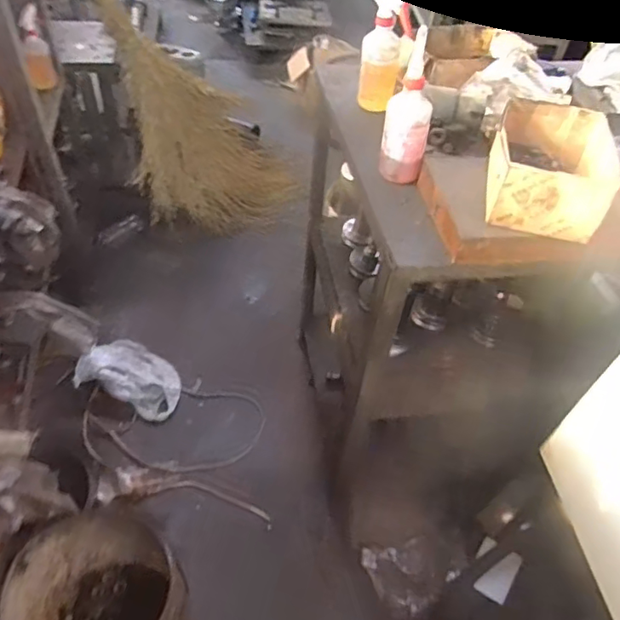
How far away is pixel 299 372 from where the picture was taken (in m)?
1.616

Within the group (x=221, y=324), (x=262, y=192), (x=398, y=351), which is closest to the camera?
(x=398, y=351)

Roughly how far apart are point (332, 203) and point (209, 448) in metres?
0.853

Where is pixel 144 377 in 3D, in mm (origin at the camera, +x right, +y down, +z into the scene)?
(-493, 201, 1619)

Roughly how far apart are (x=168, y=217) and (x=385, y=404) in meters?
1.207

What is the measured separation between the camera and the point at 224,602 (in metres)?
1.316

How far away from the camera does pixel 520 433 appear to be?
1358mm

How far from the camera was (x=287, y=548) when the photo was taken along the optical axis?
1.365 meters

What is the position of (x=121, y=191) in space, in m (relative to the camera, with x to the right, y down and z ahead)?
(-0.718, -0.452, 2.069)

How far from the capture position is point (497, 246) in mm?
748

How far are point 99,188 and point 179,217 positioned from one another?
31.6 cm

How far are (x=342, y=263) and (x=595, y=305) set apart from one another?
1.877ft

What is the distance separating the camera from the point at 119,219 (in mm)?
2010

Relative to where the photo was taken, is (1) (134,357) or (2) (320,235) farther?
(1) (134,357)

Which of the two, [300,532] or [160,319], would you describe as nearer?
[300,532]

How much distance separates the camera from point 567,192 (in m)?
0.695

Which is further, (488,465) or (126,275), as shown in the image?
(126,275)

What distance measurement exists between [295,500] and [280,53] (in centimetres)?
217.6

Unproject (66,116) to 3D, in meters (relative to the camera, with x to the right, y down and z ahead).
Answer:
(-0.850, -0.677, 1.902)

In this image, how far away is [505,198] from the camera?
0.712m

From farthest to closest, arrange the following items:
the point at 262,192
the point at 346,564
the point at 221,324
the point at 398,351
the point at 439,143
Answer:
the point at 262,192
the point at 221,324
the point at 346,564
the point at 398,351
the point at 439,143

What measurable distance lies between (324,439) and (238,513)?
29.2 cm

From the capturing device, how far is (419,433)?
140.1cm
